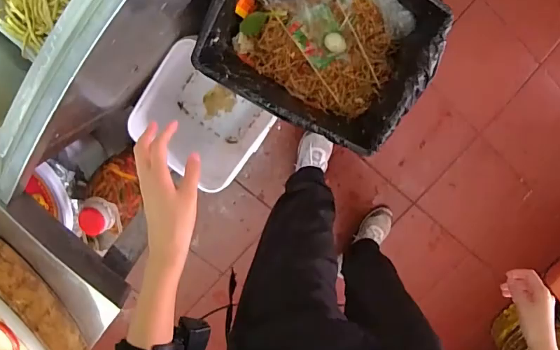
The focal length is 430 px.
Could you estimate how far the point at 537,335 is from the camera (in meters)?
0.432

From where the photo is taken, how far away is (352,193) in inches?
54.89

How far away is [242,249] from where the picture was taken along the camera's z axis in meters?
1.396

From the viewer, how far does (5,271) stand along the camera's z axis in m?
0.487

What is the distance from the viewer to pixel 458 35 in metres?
1.145

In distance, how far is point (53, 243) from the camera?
0.549 meters

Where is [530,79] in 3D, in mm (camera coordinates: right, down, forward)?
(795, -302, 1185)

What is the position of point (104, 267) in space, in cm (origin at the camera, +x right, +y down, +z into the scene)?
(-26.0, 13.7, 58.9)

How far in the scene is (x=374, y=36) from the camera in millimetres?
886

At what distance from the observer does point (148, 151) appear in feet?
1.472

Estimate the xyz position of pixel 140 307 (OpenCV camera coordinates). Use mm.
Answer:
(-137, 129, 391)

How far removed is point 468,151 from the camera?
1290 millimetres
